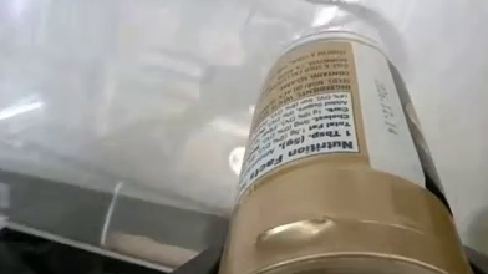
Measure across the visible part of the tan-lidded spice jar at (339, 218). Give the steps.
Physical span ≈ 5.4 cm
Edges: (237, 196), (462, 246)
Span in pixels = √((462 - 237)² + (246 - 196)²) = 230 px
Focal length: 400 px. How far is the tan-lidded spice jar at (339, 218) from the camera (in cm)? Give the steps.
Distance from the camera = focal length · physical span / span in pixels = 400 · 5.4 / 230 = 9.4 cm
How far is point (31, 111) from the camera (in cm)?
27.9
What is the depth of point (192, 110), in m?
0.290
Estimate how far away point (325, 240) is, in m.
0.078
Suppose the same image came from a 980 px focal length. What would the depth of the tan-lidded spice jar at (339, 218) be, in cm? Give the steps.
Distance from the camera = focal length · physical span / span in pixels = 980 · 5.4 / 230 = 23.0 cm
